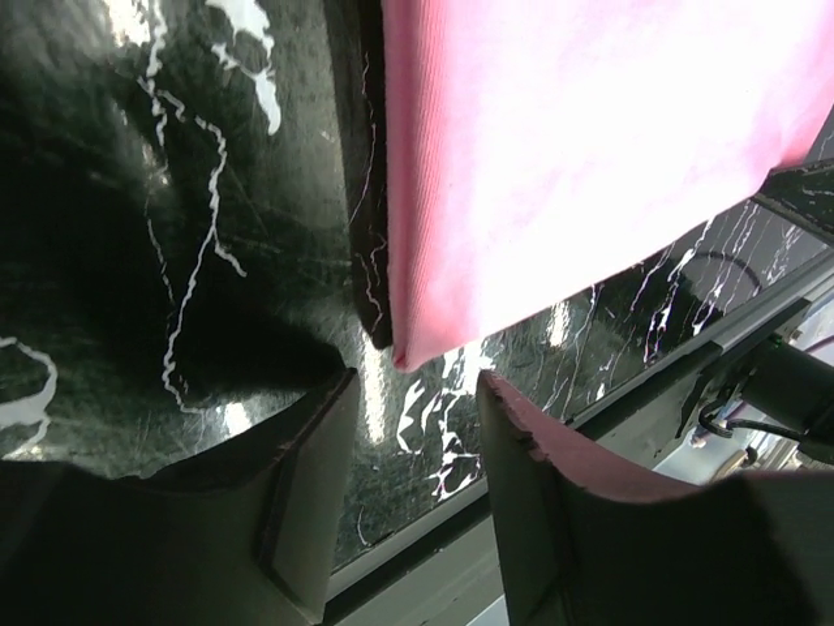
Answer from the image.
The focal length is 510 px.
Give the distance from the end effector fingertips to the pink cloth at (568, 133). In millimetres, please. Approximately 81 mm.
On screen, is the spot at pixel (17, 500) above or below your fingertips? Below.
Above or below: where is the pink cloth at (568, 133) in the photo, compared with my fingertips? Above.
